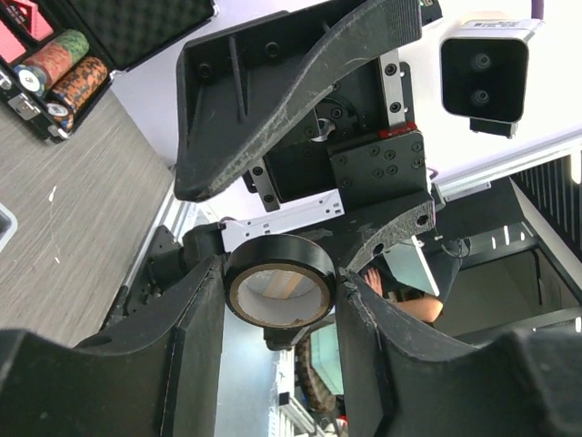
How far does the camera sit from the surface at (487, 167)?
The surface at (487, 167) sits about 87.1 centimeters away.
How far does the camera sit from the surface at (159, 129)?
The surface at (159, 129) sits about 80.8 centimeters away.
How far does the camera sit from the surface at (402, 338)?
The surface at (402, 338) sits about 7.4 centimeters away.
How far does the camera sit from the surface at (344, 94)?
The surface at (344, 94) sits about 20.7 centimeters away.
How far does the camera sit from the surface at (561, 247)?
The surface at (561, 247) sits about 448.9 centimeters away.
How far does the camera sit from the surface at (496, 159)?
The surface at (496, 159) sits about 87.1 centimeters away.
